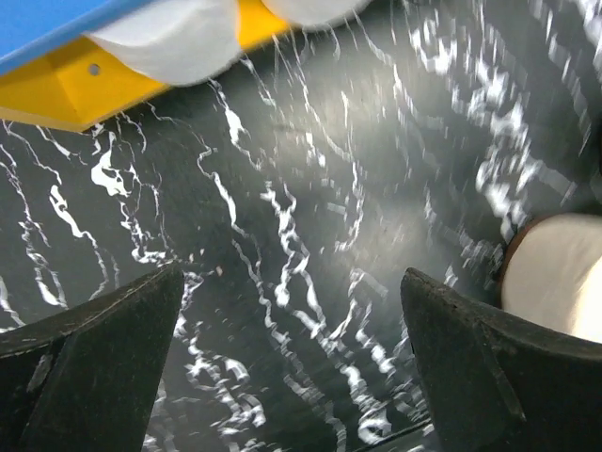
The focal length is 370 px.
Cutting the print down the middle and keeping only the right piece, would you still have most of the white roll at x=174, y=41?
No
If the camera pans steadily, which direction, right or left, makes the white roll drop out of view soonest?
Right
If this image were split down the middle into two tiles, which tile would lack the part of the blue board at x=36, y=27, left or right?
Right
